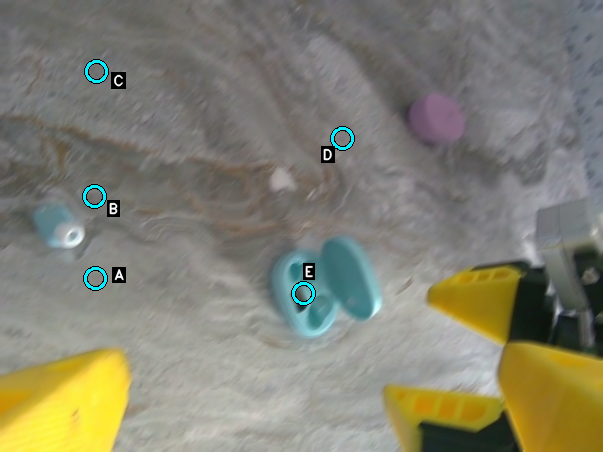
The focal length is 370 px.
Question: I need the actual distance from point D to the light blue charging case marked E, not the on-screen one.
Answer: Straight line: 13.3 centimetres.

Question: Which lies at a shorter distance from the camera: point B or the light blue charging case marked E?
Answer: Point B is closer to the camera.

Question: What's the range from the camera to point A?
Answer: I'd say 19.3 centimetres.

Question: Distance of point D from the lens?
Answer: Estimated at 30.2 centimetres.

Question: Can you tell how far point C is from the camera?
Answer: 20.4 centimetres, roughly.

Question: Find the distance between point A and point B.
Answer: Straight line: 4.4 centimetres.

